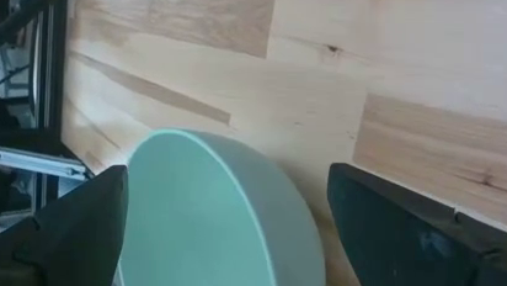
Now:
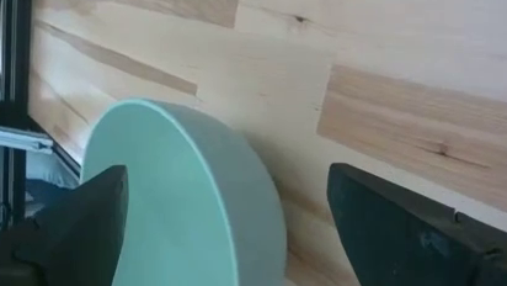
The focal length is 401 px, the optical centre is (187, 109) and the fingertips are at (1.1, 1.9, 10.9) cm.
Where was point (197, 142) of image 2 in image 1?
[233, 169]
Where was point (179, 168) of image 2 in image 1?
[215, 194]
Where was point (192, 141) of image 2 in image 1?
[228, 168]
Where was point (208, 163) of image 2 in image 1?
[244, 189]
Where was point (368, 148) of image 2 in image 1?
[407, 177]
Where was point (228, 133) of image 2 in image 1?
[265, 163]
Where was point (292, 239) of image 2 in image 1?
[330, 270]
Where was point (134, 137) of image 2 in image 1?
[171, 166]
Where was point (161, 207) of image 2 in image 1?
[197, 236]
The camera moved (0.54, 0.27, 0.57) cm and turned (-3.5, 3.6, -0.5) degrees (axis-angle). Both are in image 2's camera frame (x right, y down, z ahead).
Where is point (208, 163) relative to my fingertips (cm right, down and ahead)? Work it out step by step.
Match in image 1: (244, 189)
Lens distortion: small
With the camera's turn undone = (244, 189) rotated by (3.5, -3.6, 0.5) degrees = (217, 164)
Parallax in x = 217 − 208 = 9 px, too small to triangulate
Depth ≈ 16.7 cm
Right of the camera = (x − centre x) × depth ÷ focal length = (208 − 187) × 16.7 ÷ 401 = 0.9 cm
Down from the camera = (y − centre y) × depth ÷ focal length = (163 − 109) × 16.7 ÷ 401 = 2.2 cm
Offset = (right, down, depth) − fingertips = (0.9, 2.2, 16.7) − (1.1, 1.9, 10.9) = (-0.2, 0.3, 5.8) cm
Would closing now pinch that exact spot? no
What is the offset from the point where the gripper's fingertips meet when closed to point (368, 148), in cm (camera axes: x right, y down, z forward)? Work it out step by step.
Match in image 1: (407, 177)
Lens distortion: small
With the camera's turn undone = (407, 177) rotated by (3.5, -3.6, 0.5) degrees = (373, 152)
Parallax in x = 373 − 368 = 5 px, too small to triangulate
Depth ≈ 18.7 cm
Right of the camera = (x − centre x) × depth ÷ focal length = (368 − 187) × 18.7 ÷ 401 = 8.4 cm
Down from the camera = (y − centre y) × depth ÷ focal length = (148 − 109) × 18.7 ÷ 401 = 1.8 cm
Offset = (right, down, depth) − fingertips = (8.4, 1.8, 18.7) − (1.1, 1.9, 10.9) = (7.3, -0.1, 7.8) cm
Would closing now pinch that exact spot? no
